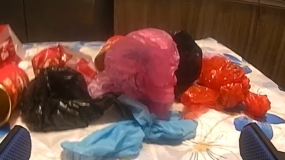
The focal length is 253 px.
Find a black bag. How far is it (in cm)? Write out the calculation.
Position in the image: (62, 99)
Edge pixels: (68, 67), (76, 128)
Apparent span = sqrt((76 - 68)^2 + (128 - 67)^2) = 62 px
Actual span ≈ 7.4 cm
Depth = focal length * actual span / apparent span = 253 * 7.4 / 62 = 30.2 cm
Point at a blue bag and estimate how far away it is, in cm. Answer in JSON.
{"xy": [127, 137], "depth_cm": 26.0}
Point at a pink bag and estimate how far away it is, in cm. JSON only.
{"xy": [142, 62], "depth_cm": 28.1}
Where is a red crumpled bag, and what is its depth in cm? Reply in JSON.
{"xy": [221, 85], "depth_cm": 33.6}
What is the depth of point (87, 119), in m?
0.300
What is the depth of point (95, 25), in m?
1.014
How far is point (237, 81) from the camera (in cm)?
33.1
